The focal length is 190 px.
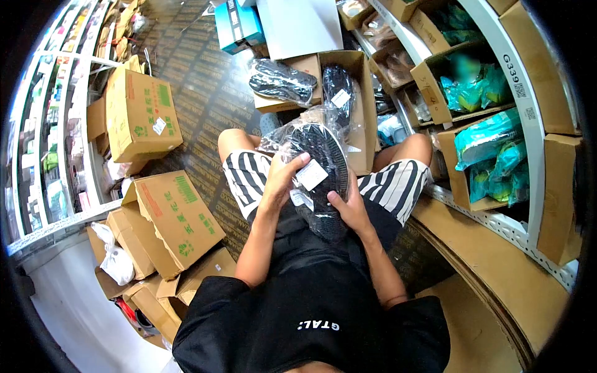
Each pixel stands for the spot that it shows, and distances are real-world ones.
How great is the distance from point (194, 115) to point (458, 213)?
1.50m

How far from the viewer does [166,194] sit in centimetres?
92.4

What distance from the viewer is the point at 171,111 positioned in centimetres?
107.4

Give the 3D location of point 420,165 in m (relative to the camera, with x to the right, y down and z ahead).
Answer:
(0.362, -0.066, 0.469)

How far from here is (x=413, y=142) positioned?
50.1cm

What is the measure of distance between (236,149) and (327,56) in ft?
1.46

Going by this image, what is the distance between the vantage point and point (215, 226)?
1175 millimetres

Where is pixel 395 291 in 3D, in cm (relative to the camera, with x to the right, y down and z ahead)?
(23.7, 24.7, 36.4)

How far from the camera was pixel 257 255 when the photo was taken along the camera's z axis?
392 millimetres

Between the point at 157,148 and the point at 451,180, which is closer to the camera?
the point at 451,180

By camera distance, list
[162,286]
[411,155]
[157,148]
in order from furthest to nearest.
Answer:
[157,148], [162,286], [411,155]

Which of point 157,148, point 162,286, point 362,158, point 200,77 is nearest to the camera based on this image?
point 362,158

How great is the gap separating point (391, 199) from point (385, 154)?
232mm

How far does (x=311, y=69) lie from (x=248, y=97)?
48.9cm

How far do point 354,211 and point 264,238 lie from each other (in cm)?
19.6

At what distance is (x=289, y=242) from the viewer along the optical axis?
0.50 meters

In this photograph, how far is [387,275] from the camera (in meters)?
0.37

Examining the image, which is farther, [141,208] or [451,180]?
[141,208]

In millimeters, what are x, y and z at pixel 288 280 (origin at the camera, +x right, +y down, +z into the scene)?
(-17, 208, 400)

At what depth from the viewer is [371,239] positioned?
0.37m

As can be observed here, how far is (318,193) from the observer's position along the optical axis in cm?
36.9

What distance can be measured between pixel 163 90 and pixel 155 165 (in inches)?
23.40

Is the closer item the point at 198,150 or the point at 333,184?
the point at 333,184
